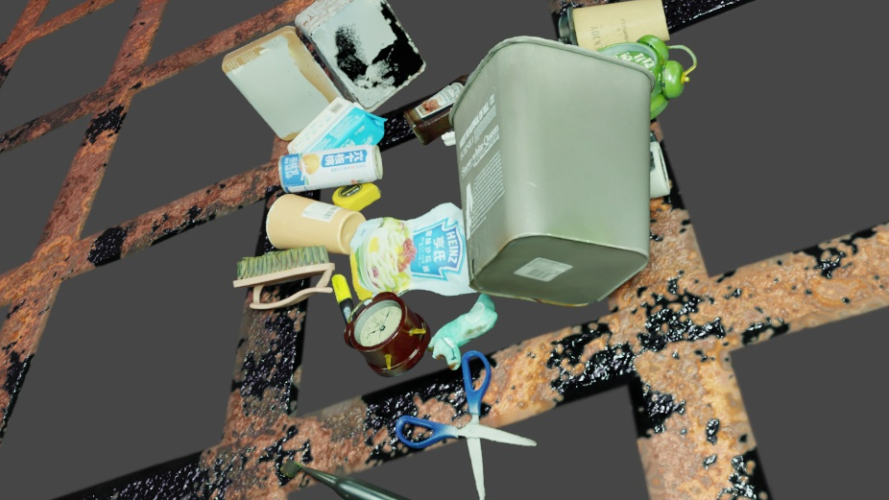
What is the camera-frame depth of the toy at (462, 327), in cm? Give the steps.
Edge pixels: (488, 296), (435, 358)
Physical size parallel to the image plane ≈ 9.1 cm
Size in pixels = √((488 - 435)² + (358 - 296)²) = 82 px
Focal length ≈ 880 px
Depth = focal length × physical size / size in pixels = 880 × 9.1 / 82 = 97.7 cm
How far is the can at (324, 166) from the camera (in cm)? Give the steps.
Edge pixels: (278, 175), (382, 161)
Physical size parallel to the image plane ≈ 14.5 cm
Size in pixels = √((382 - 278)² + (175 - 161)²) = 105 px
Depth = focal length × physical size / size in pixels = 880 × 14.5 / 105 = 121.5 cm
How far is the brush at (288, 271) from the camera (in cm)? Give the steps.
Edge pixels: (234, 287), (333, 263)
Physical size parallel to the image plane ≈ 13.3 cm
Size in pixels = √((333 - 234)² + (287 - 263)²) = 102 px
Depth = focal length × physical size / size in pixels = 880 × 13.3 / 102 = 114.7 cm
